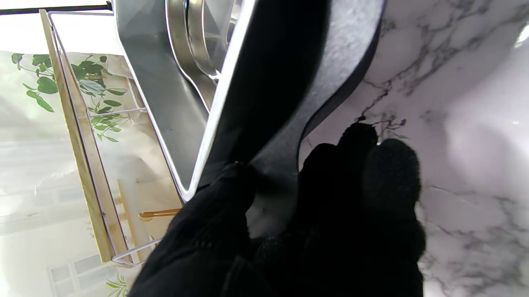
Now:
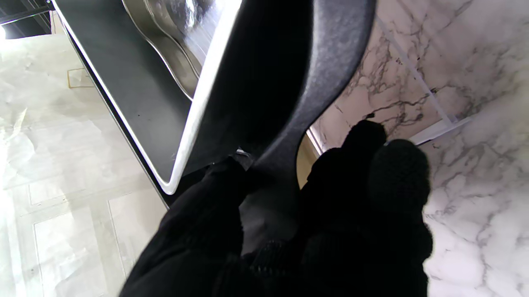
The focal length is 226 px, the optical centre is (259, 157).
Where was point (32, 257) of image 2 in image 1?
out of view
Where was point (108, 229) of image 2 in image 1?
out of view
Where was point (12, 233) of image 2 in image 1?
out of view
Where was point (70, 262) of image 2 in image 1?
out of view
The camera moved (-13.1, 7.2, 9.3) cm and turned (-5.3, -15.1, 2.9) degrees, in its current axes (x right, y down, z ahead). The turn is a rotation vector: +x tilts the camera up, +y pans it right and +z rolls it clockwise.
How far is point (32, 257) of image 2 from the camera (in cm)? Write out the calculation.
In image 1: out of view, so can't triangulate
Depth ≈ 51.0 cm
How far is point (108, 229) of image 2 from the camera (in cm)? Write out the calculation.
In image 1: out of view, so can't triangulate
Depth ≈ 56.7 cm
